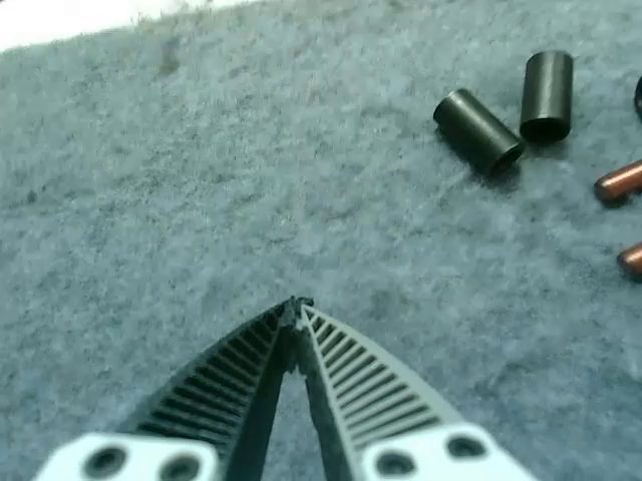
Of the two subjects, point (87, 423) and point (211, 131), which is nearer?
point (87, 423)

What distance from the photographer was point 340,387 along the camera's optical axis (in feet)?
0.310

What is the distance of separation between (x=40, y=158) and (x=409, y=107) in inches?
7.10

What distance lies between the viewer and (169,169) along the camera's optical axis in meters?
0.208

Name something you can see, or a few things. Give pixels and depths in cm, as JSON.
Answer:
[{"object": "carpet", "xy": [200, 181], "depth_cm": 20.2}]

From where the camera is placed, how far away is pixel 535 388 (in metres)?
0.148

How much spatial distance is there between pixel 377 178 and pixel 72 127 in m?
0.158

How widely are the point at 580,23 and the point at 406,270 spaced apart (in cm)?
14.1

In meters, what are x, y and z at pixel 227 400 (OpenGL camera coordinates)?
(-0.019, -0.032, -0.090)

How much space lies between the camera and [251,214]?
0.191 metres

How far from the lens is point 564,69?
17.8 cm

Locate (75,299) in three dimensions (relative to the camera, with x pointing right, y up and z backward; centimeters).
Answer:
(-10.2, -2.5, -18.9)

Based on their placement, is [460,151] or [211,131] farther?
[211,131]

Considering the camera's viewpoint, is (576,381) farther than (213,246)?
No

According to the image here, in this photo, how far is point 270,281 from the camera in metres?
0.178

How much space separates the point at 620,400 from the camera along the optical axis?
0.467 ft

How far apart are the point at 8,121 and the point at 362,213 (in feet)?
0.649

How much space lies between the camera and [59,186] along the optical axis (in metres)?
0.215
